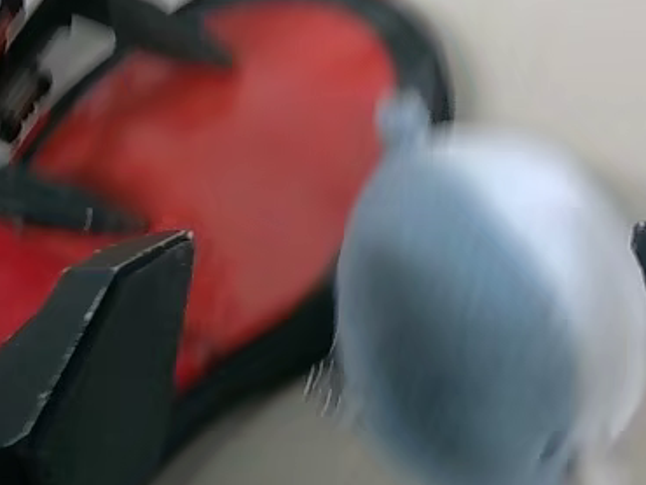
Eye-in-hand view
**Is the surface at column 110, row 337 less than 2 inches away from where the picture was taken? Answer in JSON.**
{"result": false}

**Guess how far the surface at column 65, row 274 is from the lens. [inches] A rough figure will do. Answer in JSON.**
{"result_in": 3}

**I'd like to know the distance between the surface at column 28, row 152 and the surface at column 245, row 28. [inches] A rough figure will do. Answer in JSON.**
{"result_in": 4}

